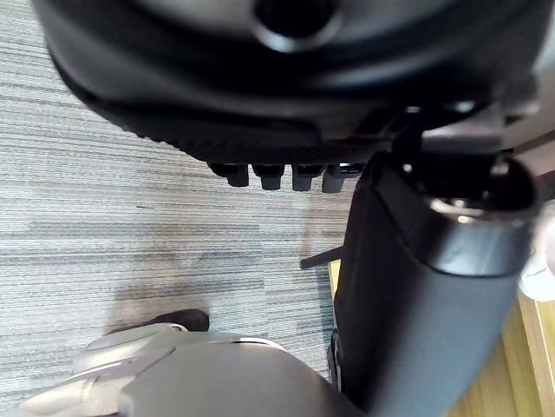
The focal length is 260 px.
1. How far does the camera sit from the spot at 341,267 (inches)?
2.6
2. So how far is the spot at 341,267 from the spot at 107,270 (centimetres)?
53.9
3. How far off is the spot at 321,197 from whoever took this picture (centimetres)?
66.2
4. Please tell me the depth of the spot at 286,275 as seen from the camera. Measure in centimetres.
59.4
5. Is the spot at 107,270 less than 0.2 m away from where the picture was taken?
no
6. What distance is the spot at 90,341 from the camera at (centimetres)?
44.8
